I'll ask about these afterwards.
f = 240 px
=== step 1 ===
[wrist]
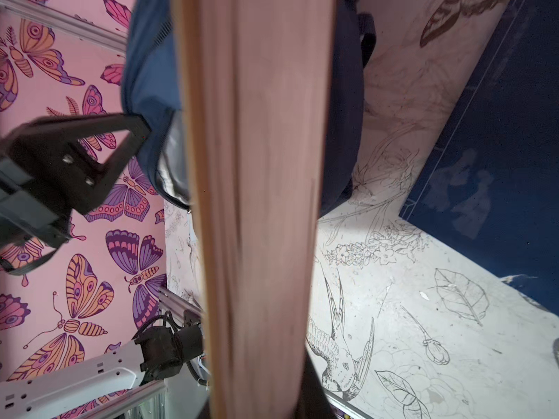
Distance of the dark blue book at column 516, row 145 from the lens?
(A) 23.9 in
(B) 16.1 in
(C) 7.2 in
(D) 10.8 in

C

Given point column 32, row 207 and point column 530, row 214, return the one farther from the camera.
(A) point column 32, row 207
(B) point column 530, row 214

B

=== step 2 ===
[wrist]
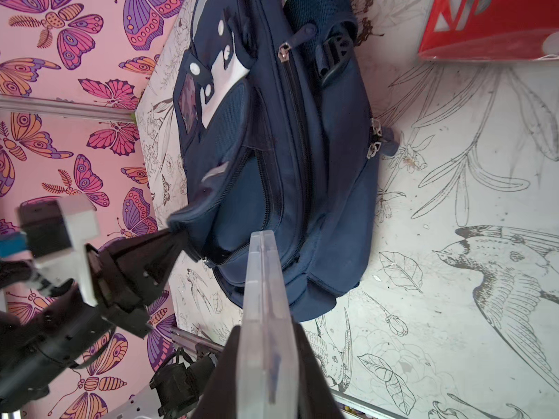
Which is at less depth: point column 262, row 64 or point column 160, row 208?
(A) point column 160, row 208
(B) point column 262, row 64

B

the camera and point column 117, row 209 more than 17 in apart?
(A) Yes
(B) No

A

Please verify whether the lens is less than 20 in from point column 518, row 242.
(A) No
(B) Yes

B

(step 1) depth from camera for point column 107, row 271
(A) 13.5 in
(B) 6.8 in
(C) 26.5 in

C

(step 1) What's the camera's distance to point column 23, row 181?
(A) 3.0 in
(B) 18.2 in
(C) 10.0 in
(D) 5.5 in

D

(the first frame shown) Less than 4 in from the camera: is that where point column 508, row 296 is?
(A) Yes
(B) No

B

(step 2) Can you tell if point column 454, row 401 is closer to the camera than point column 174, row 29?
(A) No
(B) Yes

B

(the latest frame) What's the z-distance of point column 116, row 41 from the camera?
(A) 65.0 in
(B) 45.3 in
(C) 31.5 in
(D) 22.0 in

D

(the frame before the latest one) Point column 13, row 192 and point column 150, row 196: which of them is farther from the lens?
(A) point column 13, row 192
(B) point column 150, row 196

B

